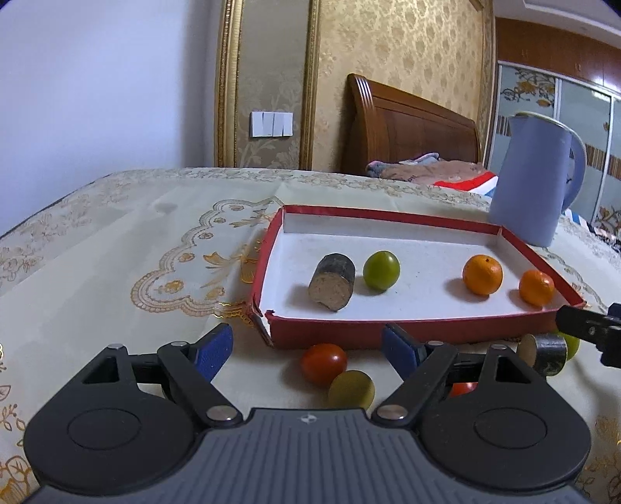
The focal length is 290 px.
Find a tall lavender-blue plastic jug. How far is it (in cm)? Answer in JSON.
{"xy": [533, 191], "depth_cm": 37.9}
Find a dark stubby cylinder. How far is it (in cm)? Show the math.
Pixel: (330, 287)
Endpoints: (322, 304), (346, 256)
Size in pixels = sqrt((346 - 322)^2 + (304 - 256)^2) = 54 px
True size: about 4.3 cm
Distance from the camera = focal length * true size / size in pixels = 290 * 4.3 / 54 = 23.1 cm
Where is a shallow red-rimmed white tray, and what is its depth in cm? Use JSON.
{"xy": [430, 300], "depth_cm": 24.7}
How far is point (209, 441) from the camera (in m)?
0.05
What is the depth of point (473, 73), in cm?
194.8
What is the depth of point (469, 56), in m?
1.81
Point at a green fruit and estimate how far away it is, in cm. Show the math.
Pixel: (380, 273)
Endpoints: (367, 285), (395, 256)
Size in pixels = sqrt((395 - 367)^2 + (285 - 256)^2) = 40 px
True size: about 3.5 cm
Distance from the camera = focal length * true size / size in pixels = 290 * 3.5 / 40 = 25.4 cm
